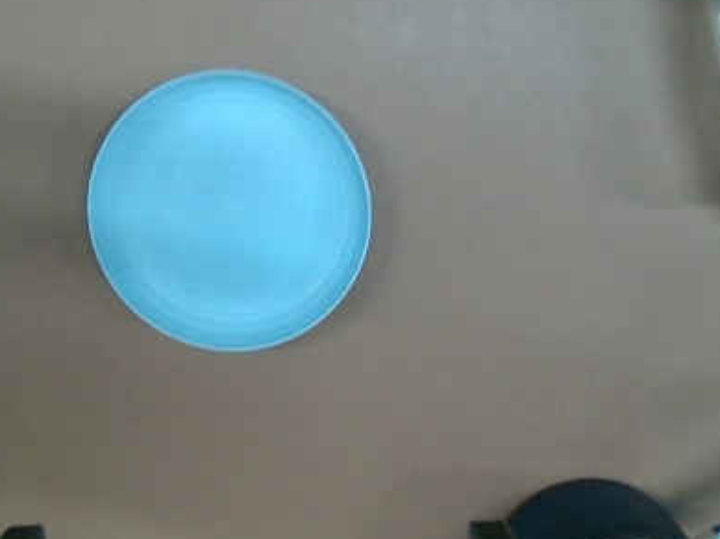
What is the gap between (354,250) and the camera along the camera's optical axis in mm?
522

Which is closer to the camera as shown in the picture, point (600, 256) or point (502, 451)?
point (600, 256)

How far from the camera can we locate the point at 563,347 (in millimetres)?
566

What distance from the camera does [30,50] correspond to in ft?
1.58

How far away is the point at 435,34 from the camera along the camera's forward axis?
49.9 cm

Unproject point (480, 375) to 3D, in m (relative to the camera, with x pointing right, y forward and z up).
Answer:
(0.093, 0.568, -0.083)

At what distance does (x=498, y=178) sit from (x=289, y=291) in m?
0.17

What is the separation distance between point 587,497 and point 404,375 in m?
0.17

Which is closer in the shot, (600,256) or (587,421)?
(600,256)

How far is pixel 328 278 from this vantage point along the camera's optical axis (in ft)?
1.73

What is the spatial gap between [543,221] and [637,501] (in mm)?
237

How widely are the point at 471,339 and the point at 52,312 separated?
322 mm

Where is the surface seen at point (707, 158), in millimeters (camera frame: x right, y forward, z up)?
(250, 533, 80)

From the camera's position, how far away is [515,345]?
56.3 cm

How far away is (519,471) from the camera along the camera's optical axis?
593 mm

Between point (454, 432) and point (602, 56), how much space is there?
0.30 m

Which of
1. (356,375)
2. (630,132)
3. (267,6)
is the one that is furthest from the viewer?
(356,375)

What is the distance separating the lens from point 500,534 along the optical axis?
0.14m

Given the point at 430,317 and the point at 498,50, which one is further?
the point at 430,317

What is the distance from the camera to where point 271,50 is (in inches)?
19.49

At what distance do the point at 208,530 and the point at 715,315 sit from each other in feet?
1.44

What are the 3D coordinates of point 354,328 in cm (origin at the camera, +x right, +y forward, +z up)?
(-0.5, 55.2, -4.5)

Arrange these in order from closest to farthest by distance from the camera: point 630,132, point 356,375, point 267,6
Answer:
1. point 267,6
2. point 630,132
3. point 356,375
